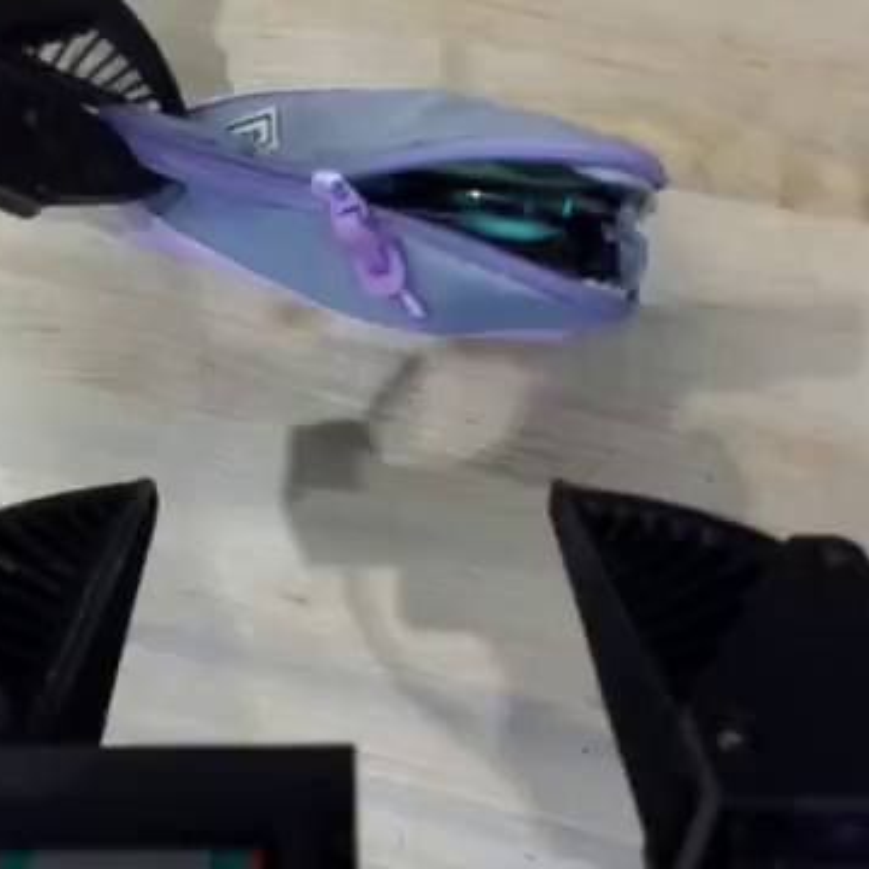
Q1. the bag, width
(Unit: inches) Answer in JSON.
A1. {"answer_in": 3.4}

Q2. Depth estimate for the bag, please. (Unit: inches) Answer in JSON.
A2. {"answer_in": 11.6}

Q3. Okay, and how long is the bag, in inches? Answer in JSON.
A3. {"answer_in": 7.6}

